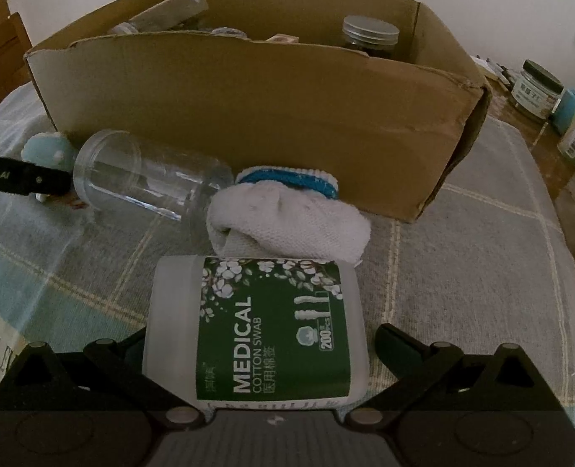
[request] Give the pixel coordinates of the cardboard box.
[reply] x=244, y=107
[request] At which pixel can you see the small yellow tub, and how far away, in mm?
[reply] Not in frame
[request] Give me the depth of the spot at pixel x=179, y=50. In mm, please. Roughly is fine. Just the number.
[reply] 125
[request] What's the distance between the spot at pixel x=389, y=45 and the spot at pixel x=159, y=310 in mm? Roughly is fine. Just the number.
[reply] 277
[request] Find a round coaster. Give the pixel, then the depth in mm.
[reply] Not found
